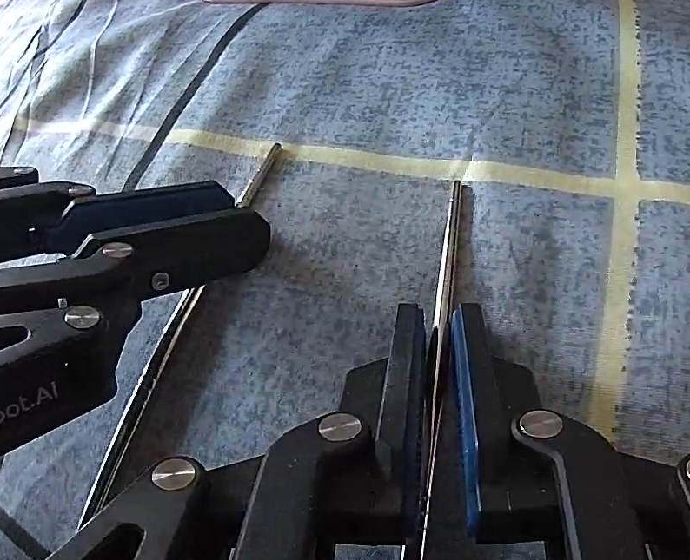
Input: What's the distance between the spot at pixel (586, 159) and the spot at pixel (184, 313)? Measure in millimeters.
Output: ~125 mm
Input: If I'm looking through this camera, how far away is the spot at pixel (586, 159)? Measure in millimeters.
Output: ~137 mm
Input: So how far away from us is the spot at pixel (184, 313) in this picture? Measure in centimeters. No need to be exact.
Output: ~15 cm
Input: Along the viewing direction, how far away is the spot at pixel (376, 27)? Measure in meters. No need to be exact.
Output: ~0.19 m
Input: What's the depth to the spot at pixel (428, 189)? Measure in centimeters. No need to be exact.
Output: ~15 cm
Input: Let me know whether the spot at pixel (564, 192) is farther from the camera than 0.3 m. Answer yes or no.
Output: no
